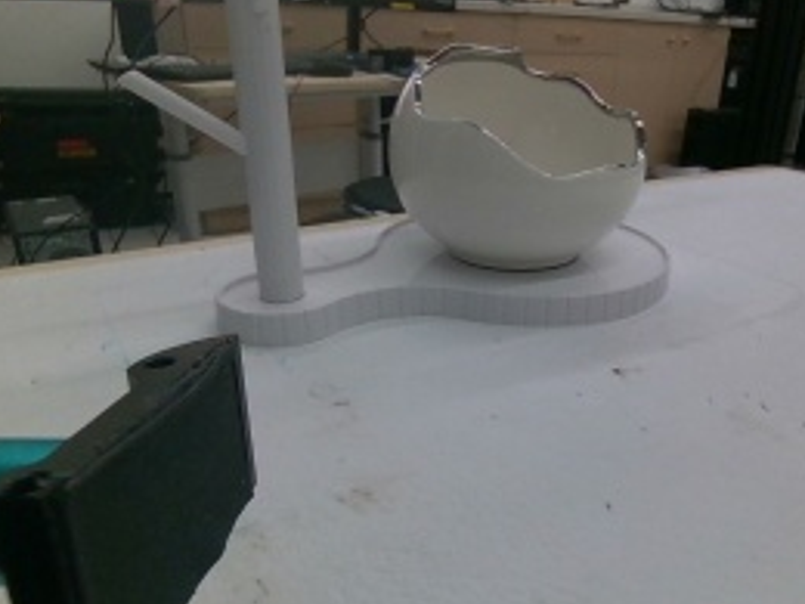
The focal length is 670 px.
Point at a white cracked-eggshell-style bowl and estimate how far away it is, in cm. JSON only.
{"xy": [515, 159], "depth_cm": 30.1}
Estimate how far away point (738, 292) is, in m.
0.376
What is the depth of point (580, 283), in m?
0.342
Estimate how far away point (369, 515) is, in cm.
19.7
